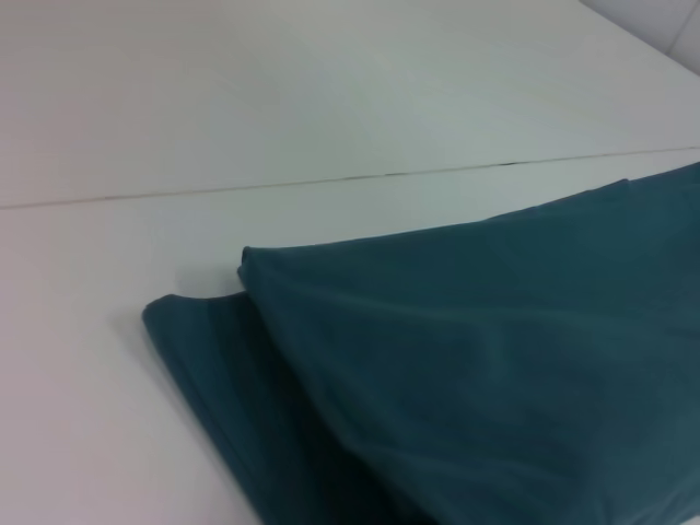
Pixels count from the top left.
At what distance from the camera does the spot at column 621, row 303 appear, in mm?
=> ~380 mm
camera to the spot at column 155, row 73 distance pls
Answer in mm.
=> ~438 mm
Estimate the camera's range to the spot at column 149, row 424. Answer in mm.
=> ~239 mm
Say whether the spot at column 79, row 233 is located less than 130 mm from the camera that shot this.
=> No
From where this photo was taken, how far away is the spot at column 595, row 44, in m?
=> ~0.800 m
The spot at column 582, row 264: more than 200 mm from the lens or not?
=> Yes
